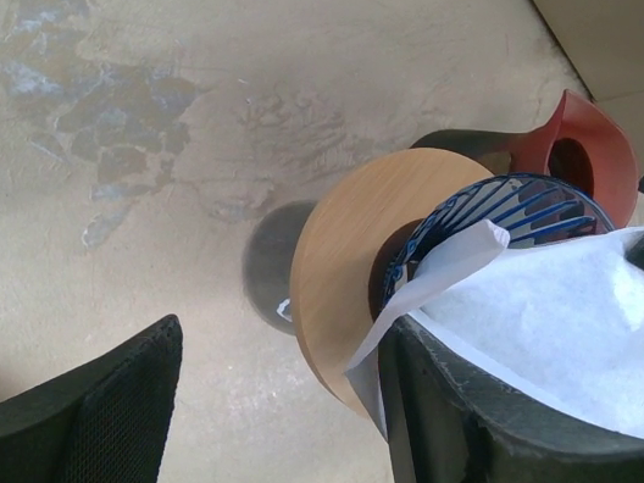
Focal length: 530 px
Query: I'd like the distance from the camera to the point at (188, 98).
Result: It's about 31.9 cm away.
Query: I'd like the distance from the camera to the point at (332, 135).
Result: It's about 35.9 cm away.
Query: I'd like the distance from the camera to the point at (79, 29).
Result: It's about 29.3 cm away.
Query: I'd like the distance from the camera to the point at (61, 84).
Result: It's about 29.1 cm away.
